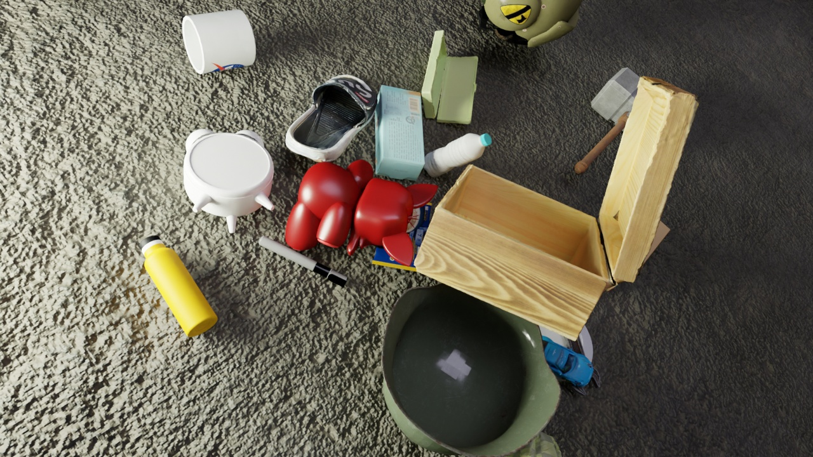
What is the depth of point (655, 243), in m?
1.00
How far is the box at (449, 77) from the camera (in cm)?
111.7
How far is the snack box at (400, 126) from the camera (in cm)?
102.0
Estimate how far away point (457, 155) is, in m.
0.96
